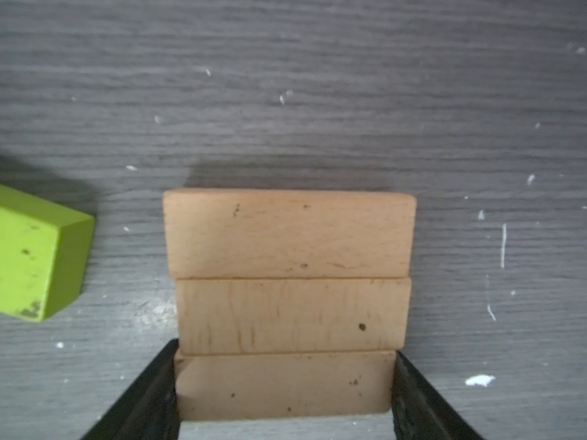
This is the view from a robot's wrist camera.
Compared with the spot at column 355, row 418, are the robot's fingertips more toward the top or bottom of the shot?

The robot's fingertips are nearer the top of the shot than the spot at column 355, row 418.

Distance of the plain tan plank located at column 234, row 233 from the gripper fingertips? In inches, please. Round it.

The gap between the jaw tips and the plain tan plank located at column 234, row 233 is about 2 inches.

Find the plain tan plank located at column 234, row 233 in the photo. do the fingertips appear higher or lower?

The fingertips are lower in the photo.

